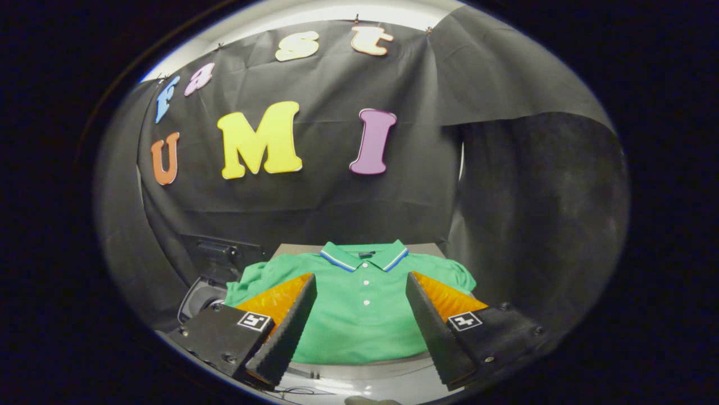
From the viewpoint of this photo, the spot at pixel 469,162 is 575 mm away.
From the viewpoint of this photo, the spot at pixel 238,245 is 374 mm away.
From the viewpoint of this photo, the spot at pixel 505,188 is 423 mm away.
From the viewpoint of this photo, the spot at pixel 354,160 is 675 mm away.
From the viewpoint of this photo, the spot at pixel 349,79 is 534 mm away.
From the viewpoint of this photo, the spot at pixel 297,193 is 691 mm away.
